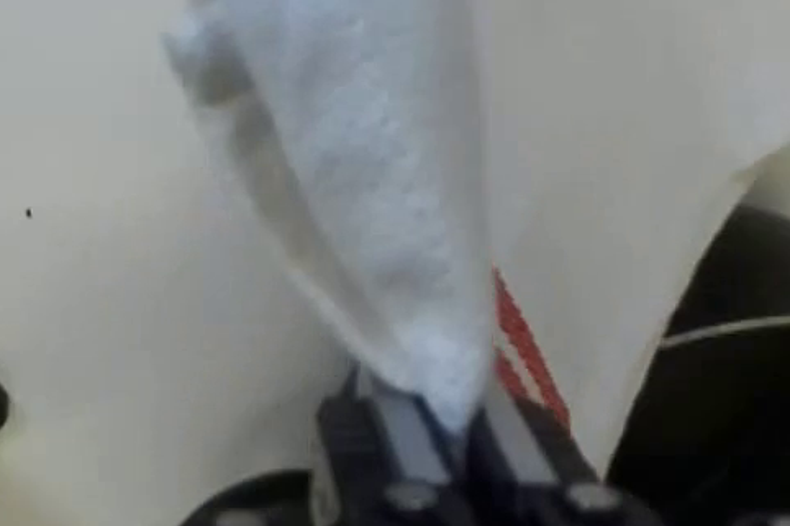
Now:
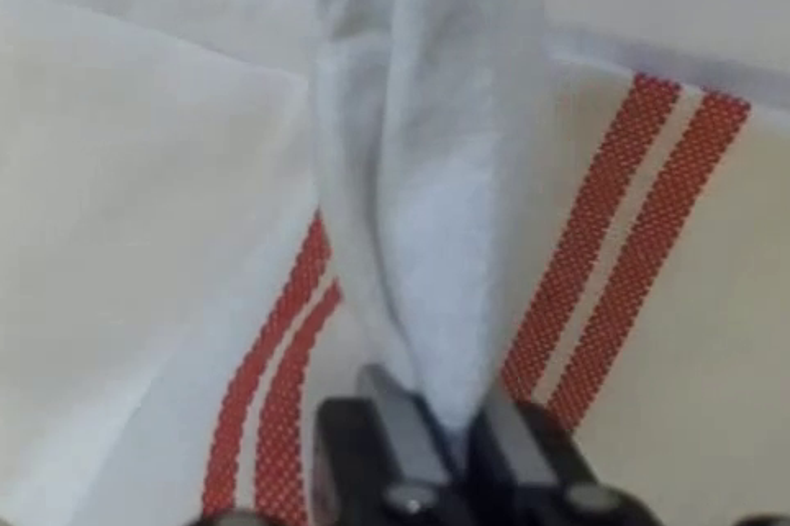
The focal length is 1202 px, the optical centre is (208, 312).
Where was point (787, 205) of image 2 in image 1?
out of view
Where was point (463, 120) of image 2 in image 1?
moved
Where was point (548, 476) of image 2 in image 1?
on the gripper
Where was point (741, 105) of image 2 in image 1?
out of view
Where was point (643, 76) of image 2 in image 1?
out of view
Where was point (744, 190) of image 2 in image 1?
out of view
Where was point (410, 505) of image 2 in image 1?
on the gripper
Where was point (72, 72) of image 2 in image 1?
out of view
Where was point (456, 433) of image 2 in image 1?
on the gripper
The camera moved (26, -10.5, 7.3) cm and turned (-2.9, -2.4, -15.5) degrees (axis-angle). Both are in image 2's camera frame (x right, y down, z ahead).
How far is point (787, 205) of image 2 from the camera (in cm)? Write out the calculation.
Match in image 1: out of view, so can't triangulate
Depth by eye ≈ 26.3 cm
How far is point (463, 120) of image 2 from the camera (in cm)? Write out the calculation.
Match in image 1: it moved, so can't triangulate
Depth by eye ≈ 15.3 cm
